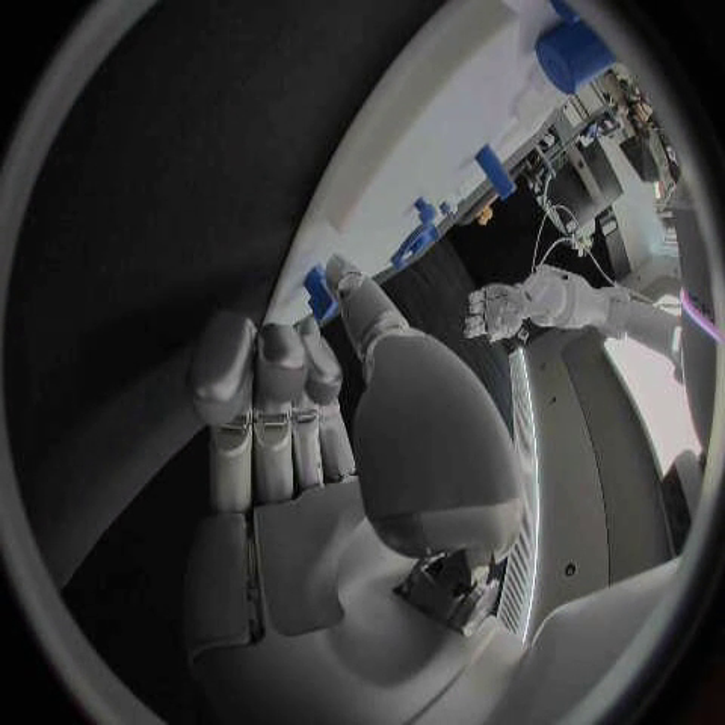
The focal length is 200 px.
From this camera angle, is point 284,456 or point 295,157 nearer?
point 295,157

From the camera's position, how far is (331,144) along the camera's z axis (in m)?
0.064

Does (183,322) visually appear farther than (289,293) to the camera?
No

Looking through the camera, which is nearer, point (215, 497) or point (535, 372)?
point (215, 497)

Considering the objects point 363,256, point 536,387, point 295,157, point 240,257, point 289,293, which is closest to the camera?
point 295,157

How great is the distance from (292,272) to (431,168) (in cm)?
9.8

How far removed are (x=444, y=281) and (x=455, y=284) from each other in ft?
0.877

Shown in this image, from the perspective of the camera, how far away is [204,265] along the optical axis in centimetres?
6.5

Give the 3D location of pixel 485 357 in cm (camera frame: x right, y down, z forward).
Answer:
(125.2, -4.9, 174.8)

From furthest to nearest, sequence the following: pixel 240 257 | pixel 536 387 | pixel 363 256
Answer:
1. pixel 536 387
2. pixel 363 256
3. pixel 240 257

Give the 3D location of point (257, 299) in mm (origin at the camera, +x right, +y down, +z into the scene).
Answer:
(-65, -33, 121)

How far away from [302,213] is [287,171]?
0.091ft

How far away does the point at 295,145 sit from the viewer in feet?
0.179

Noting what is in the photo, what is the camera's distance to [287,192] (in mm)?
71

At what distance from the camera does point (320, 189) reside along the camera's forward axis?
8.0 cm

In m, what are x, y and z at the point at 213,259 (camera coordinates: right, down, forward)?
(-0.059, -0.034, 0.068)

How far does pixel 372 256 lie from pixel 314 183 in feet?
0.478

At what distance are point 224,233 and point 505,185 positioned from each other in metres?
0.189

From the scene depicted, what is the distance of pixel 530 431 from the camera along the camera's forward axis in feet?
5.189

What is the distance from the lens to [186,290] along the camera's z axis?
6.6 cm

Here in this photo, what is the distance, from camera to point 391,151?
0.061 m

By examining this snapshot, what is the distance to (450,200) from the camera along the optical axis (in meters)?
0.250

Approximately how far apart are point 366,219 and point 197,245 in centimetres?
7.9
